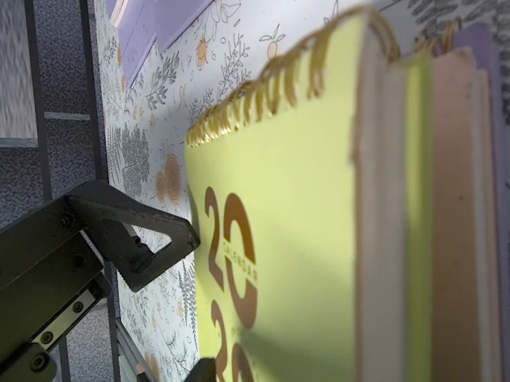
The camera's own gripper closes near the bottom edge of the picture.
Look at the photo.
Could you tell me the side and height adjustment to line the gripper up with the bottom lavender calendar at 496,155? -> right: 55 millimeters, up: 60 millimeters
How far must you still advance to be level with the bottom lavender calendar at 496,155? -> approx. 16 millimeters
